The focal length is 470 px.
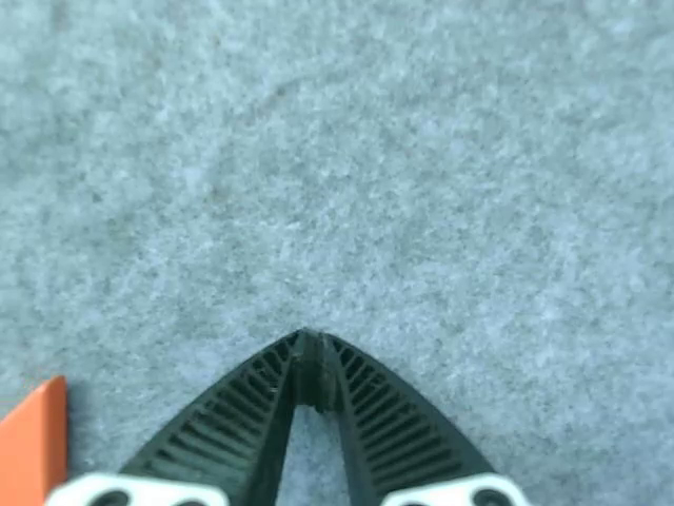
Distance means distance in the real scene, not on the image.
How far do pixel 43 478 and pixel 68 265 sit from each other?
2.01 inches

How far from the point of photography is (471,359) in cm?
11.9

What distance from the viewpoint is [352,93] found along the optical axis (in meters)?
0.114

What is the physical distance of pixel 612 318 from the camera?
11.7cm

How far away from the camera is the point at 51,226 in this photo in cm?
11.8

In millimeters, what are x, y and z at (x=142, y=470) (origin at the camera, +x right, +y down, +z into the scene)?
(-34, 35, 78)

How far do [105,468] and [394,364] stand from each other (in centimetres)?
7.9

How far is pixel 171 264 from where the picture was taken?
0.119 metres

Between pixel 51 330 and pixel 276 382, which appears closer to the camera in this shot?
pixel 276 382

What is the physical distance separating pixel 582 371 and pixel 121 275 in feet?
0.383

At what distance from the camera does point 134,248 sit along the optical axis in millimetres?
118

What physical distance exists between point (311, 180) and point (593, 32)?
0.075m

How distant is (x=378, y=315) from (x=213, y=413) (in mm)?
46

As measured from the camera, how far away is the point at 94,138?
11.6 centimetres

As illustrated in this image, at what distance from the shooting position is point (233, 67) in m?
0.114

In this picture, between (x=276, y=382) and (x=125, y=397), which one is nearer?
(x=276, y=382)

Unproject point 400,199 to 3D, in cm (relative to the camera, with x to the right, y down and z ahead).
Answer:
(1.2, -1.3, 11.6)

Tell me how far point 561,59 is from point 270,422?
0.339ft

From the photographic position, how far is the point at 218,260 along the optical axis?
0.118m

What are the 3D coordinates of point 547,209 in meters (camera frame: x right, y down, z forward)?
(0.048, -0.011, 0.116)
